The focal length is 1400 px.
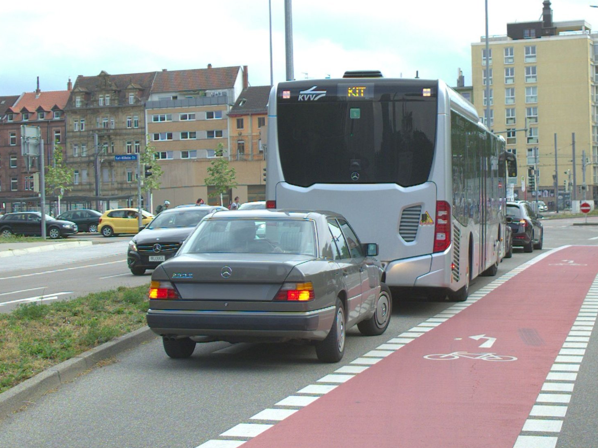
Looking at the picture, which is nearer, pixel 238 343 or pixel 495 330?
pixel 238 343

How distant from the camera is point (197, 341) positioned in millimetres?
13268

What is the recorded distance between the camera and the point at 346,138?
734 inches

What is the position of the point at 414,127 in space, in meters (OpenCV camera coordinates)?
(1.53, -1.26, 18.38)

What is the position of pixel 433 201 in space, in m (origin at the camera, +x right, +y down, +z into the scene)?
(1.76, -0.30, 18.38)

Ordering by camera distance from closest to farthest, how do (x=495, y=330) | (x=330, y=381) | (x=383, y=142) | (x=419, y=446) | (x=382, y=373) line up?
1. (x=419, y=446)
2. (x=330, y=381)
3. (x=382, y=373)
4. (x=495, y=330)
5. (x=383, y=142)

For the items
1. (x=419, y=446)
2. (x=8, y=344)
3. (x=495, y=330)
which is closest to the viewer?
(x=419, y=446)

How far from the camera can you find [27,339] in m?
14.5

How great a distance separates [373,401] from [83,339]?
4678 millimetres

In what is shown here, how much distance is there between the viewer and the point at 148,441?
8980 millimetres

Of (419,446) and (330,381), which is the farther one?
(330,381)

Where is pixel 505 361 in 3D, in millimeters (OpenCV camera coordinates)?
(1996, 1322, 13545)

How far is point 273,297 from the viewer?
40.1 ft

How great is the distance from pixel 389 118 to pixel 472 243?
2.44m

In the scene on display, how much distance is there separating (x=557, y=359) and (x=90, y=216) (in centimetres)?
6390

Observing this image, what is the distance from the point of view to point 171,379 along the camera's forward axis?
39.4ft

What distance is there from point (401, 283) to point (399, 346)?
12.2ft

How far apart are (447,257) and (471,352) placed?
13.4ft

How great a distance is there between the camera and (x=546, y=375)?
40.9ft

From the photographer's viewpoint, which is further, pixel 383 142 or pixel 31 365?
pixel 383 142

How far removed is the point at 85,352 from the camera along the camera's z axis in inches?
506

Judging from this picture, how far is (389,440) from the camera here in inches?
355

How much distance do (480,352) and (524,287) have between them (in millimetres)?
10943
